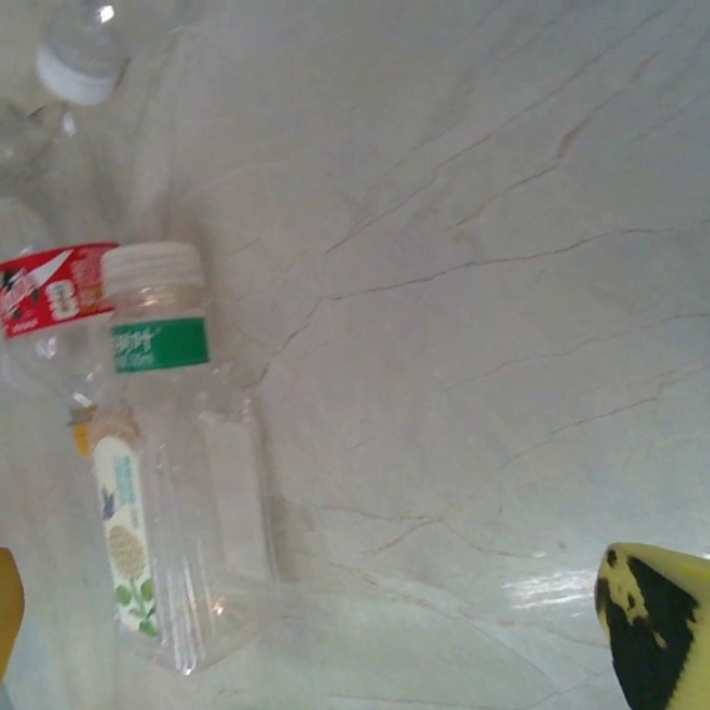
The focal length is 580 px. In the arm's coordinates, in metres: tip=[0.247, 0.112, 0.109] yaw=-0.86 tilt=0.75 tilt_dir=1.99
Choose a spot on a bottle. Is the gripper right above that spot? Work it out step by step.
Bottle: at (175, 451)
Spot straight below the gripper: (539, 410)
Gap right in the picture ~ -0.117 m
Gap up in the picture ~ -0.032 m
Picture right, in the arm's axes = (cos(yaw), sin(yaw)) = (cos(-0.86), sin(-0.86)) = (0.652, -0.758)
Picture up, in the arm's axes = (-sin(yaw), cos(yaw)) = (0.758, 0.652)
Move = gap right * picture right + gap up * picture up = -0.117 * (0.652, -0.758) + (-0.032) * (0.758, 0.652) = (-0.101, 0.068) m
New position = tip + move = (0.247, 0.112) + (-0.101, 0.068) = (0.146, 0.180) m
Distance to move = sqrt((-0.101)**2 + 0.068**2) = 0.122 m
Lined up (within 0.02 m)? 0.122 >= 0.02, so no
